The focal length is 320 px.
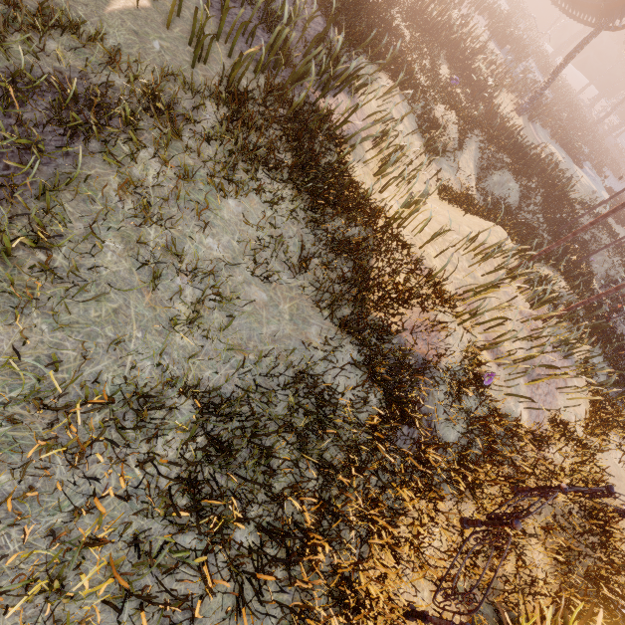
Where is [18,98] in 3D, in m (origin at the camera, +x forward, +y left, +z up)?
(3.77, 3.47, 2.53)

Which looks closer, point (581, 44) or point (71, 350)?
point (71, 350)

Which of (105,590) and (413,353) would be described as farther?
(413,353)

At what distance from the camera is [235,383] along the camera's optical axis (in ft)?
14.5

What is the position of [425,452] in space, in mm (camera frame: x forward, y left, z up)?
(6614, -2351, -2907)

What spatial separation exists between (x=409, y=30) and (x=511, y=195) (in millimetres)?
9968

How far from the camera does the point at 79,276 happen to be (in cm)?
346

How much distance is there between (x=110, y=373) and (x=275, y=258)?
3.18m

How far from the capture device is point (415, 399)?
620 cm

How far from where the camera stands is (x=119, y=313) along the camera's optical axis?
12.1 feet

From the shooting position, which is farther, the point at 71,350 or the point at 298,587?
the point at 298,587

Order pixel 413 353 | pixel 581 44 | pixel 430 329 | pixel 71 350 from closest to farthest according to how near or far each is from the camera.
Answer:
pixel 71 350 → pixel 413 353 → pixel 430 329 → pixel 581 44

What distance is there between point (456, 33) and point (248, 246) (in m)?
24.7

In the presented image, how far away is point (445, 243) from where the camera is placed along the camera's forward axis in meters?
9.81

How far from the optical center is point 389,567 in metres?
4.92

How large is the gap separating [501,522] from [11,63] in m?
9.93

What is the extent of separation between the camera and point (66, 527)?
7.95ft

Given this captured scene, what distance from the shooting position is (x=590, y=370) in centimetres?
1135

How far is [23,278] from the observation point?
3201mm

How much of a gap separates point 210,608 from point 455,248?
10033mm

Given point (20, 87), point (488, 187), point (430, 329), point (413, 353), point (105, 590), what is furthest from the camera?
point (488, 187)

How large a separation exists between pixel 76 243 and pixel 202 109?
3.43 m

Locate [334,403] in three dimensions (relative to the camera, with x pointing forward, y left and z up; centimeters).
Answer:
(503, -35, -144)
